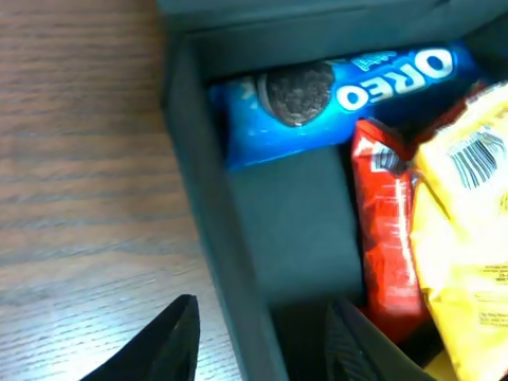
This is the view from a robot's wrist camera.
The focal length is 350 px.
Query: from the fingertips, is the yellow bag at pixel (495, 233) under 29 centimeters away
(Y/N)
Don't guess: give null if it isn't shown.
Result: Y
Query: At which pixel can you see a blue Oreo packet, and how far away, in centimetres? Don't guess: give null if it isn't shown.
Result: (343, 90), 16.9 centimeters
